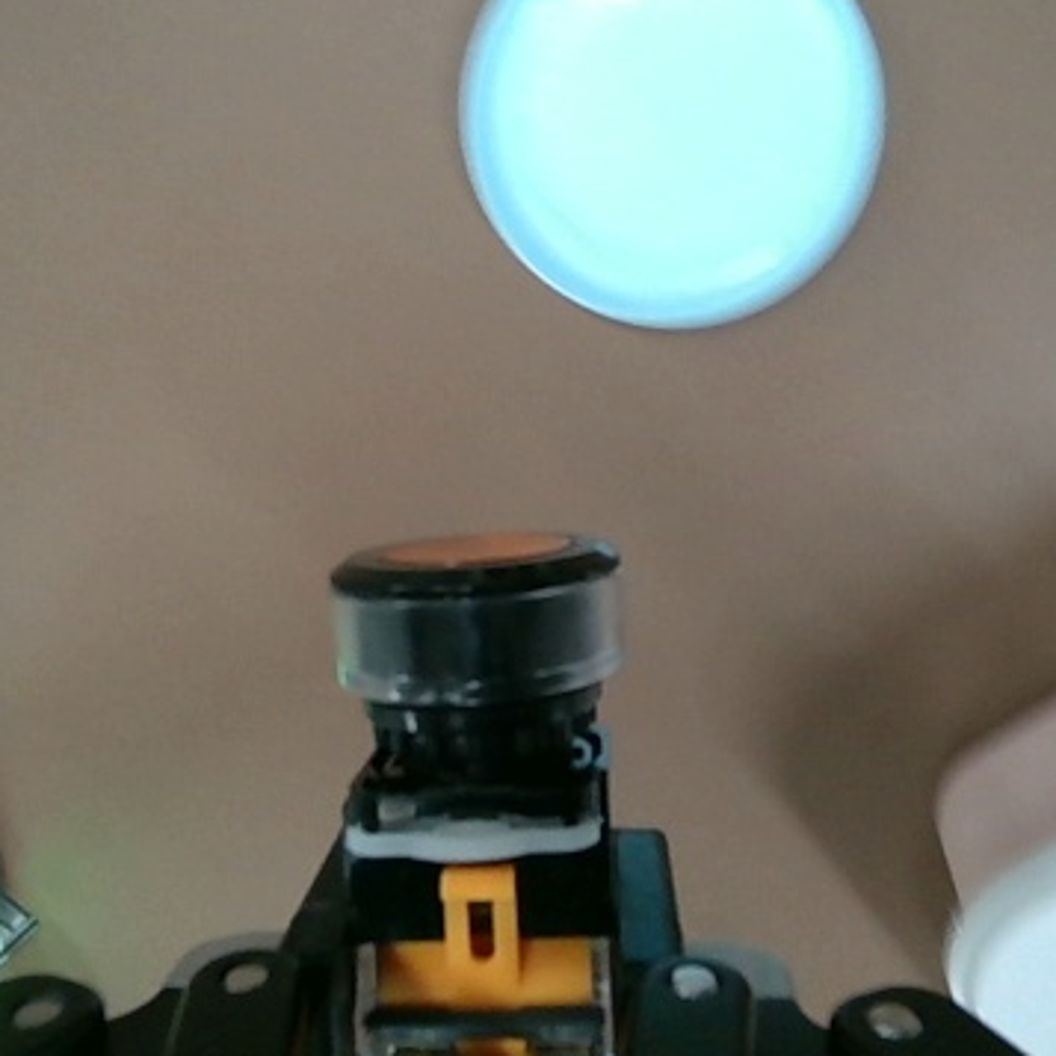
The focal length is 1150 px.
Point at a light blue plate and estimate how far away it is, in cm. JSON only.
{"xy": [669, 72], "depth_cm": 52.8}
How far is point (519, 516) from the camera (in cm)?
60.2
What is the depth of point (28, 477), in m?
0.61
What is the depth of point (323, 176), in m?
0.56
